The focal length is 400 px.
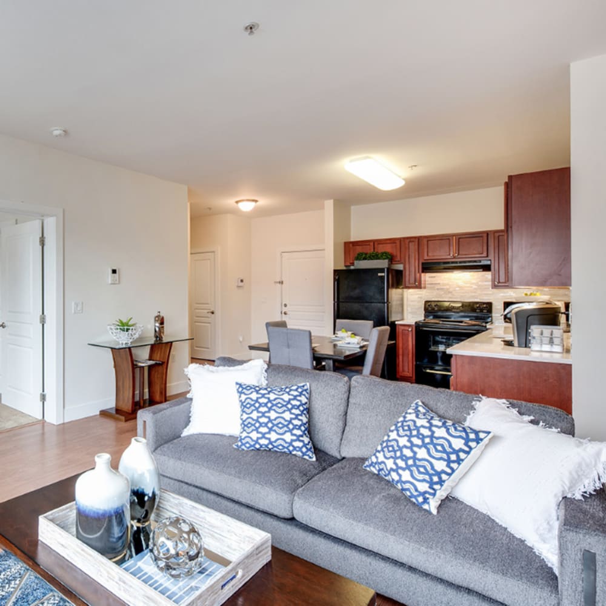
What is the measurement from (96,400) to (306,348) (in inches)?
92.3

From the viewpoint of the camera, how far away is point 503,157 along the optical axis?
13.6ft

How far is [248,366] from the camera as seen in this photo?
8.02 feet

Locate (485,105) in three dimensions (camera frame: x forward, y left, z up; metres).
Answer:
(2.97, -1.34, 1.45)

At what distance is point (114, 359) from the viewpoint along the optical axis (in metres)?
4.14

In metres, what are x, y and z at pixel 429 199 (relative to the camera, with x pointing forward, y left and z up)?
(5.83, -1.82, 1.50)

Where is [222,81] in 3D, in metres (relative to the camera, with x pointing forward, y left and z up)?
(2.57, 0.51, 1.41)

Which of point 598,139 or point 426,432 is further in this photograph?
point 598,139

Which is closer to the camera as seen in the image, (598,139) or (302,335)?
(598,139)

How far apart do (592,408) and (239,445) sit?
211cm

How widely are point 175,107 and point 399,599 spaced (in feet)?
10.3

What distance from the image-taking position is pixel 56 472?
9.38 ft

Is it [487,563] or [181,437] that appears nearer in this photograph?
[487,563]

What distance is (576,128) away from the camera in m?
2.48

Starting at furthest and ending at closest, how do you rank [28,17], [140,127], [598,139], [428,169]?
[428,169] > [140,127] > [598,139] > [28,17]

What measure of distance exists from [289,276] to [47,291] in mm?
3848

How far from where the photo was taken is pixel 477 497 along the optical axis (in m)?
1.48

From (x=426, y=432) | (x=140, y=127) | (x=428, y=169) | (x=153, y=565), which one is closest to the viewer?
(x=153, y=565)

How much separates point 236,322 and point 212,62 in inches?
197

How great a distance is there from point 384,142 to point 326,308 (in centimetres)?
311

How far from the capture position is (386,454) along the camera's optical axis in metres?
1.74

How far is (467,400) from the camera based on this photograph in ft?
6.00

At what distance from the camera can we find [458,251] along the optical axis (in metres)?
5.37
